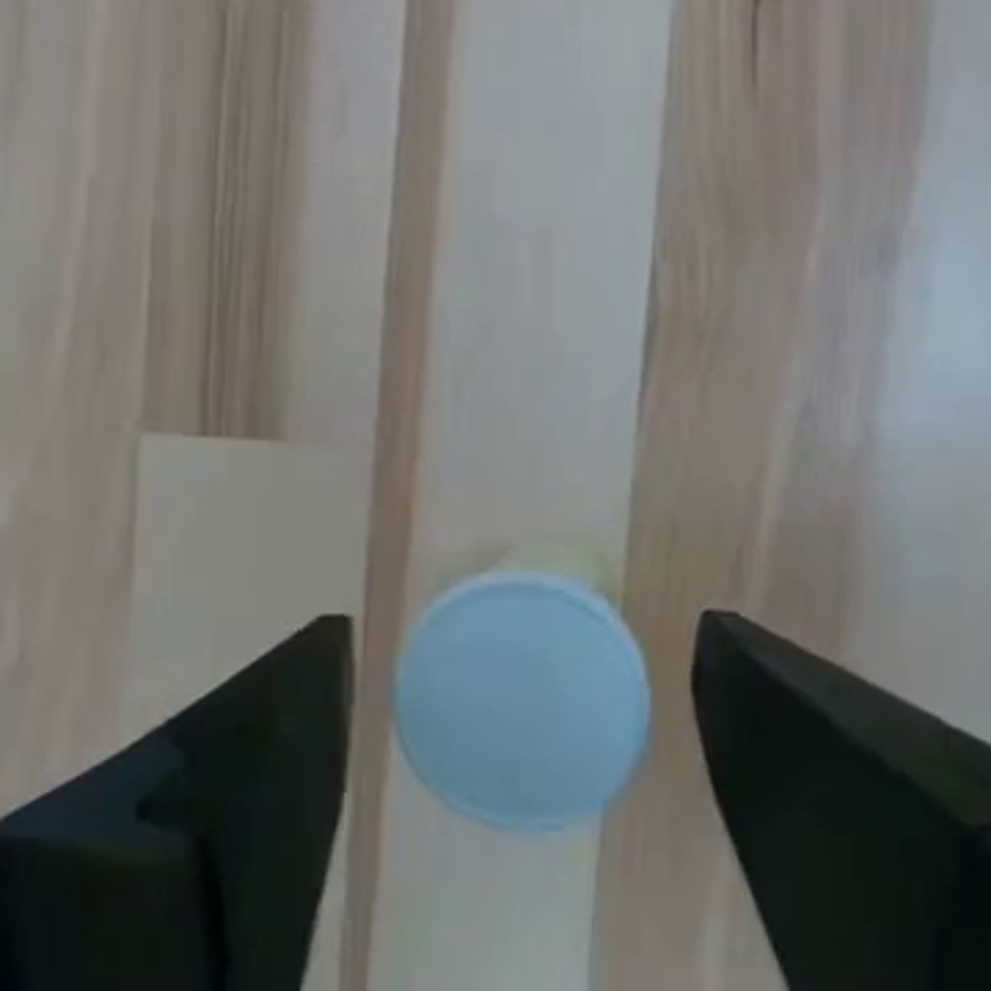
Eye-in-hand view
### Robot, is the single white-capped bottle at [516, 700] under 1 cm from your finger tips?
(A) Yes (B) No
(B) No

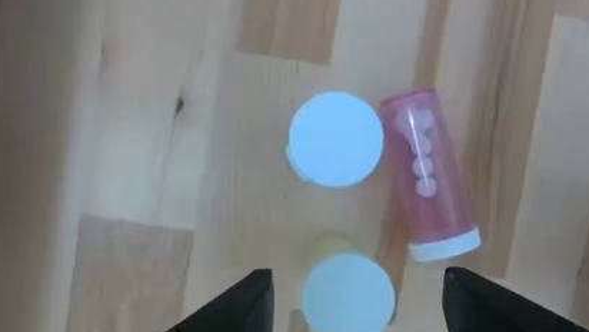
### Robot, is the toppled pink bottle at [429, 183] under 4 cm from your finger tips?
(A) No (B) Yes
(A) No

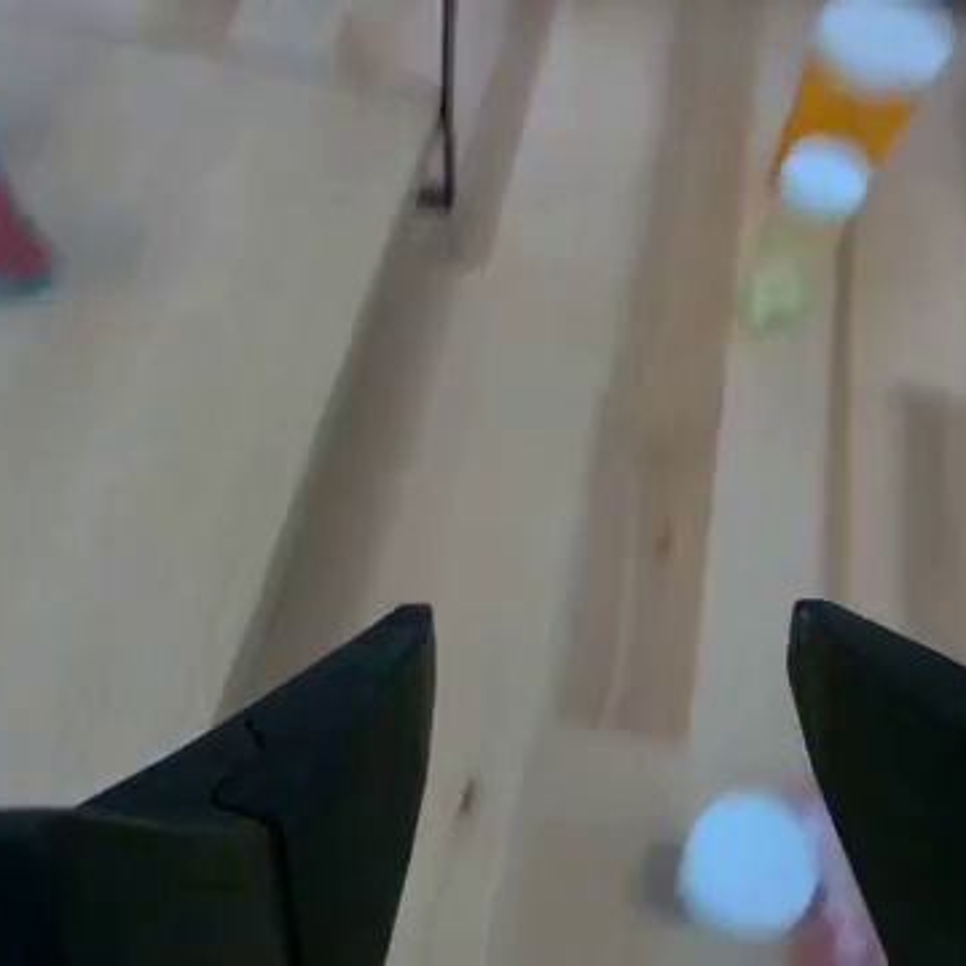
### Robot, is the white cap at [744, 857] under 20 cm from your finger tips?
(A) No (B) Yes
(B) Yes

